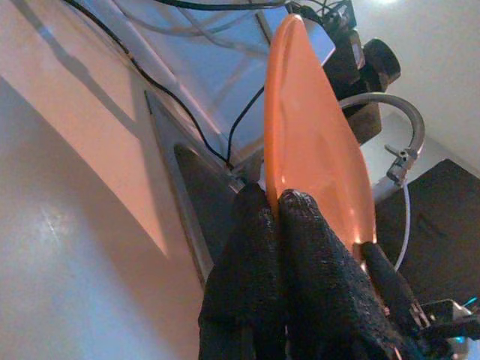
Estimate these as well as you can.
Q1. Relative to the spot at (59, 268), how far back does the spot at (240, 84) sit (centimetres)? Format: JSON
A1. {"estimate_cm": 42.0}

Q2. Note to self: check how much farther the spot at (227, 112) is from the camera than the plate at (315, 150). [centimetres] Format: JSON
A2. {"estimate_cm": 38.4}

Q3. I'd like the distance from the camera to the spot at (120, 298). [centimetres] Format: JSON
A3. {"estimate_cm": 13.3}

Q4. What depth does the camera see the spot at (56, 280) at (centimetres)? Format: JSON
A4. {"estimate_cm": 11.1}

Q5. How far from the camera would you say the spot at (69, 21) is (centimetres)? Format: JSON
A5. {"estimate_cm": 30.2}

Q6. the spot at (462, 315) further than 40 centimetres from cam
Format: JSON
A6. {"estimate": false}

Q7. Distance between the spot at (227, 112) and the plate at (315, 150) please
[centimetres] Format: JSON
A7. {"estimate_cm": 40.6}

